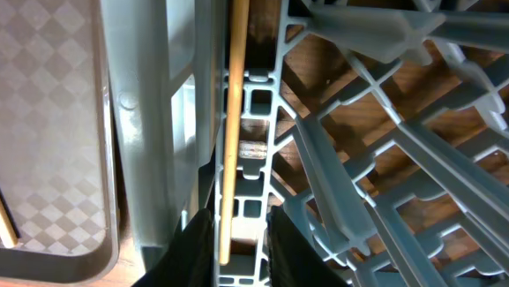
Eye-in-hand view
Tell me how to nudge the arm so it's aiming right at the dishwasher rack at pixel (x=145, y=101). Answer in centimeters. Just the number. Positive means right and up.
(-1.8, 5.1)
The chopstick at pixel (x=235, y=101) — how much sideways and how much up or down to line up, in centimeters? Just the number. Use signs: + is right and up.
(0.0, 2.3)
Ignoring left-right and up-down, how far ahead of the fingers along the gripper's pointing direction is the chopstick at pixel (x=235, y=101), in centimeters? Just the number.
6.3
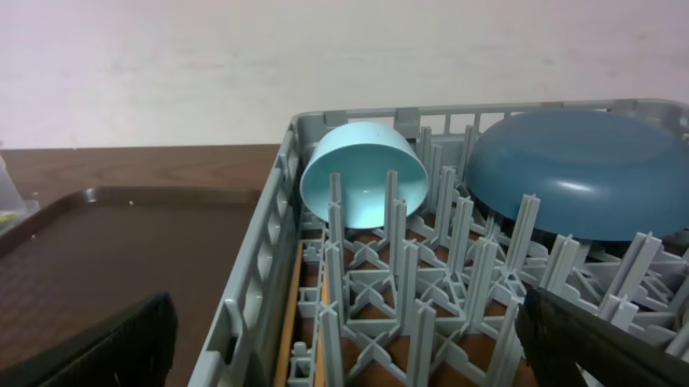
Tell me how to nudge the arm so it's aiming right at the chopsticks. Answer in centimeters. Just the number. Use signs: + is right and up.
(-4.4, -13.6)
Ignoring left-right and up-down, how far ahead of the fingers along the gripper's pointing direction is the dark blue bowl at pixel (x=582, y=171), in centimeters? Just the number.
19.4
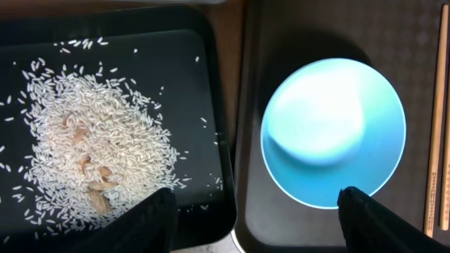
Tell me how to nudge the arm so it's aiming right at the brown tray at pixel (x=335, y=11). Answer in centimeters. Just the number. Use signs: + is right and up.
(7.6, 4.6)
Ignoring left-right and up-down, how far ahead of the fingers along the gripper's pointing direction is the small bowl at pixel (x=333, y=131), in centimeters? Just the number.
14.9
